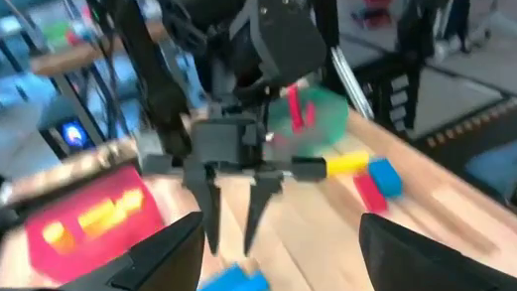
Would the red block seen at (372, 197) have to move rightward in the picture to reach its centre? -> No.
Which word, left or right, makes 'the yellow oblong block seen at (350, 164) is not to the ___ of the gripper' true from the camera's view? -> Left.
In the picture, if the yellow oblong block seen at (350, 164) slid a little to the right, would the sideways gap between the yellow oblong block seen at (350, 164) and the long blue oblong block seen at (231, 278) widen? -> Yes.
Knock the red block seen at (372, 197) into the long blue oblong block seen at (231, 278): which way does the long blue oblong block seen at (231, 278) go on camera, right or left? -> Left.
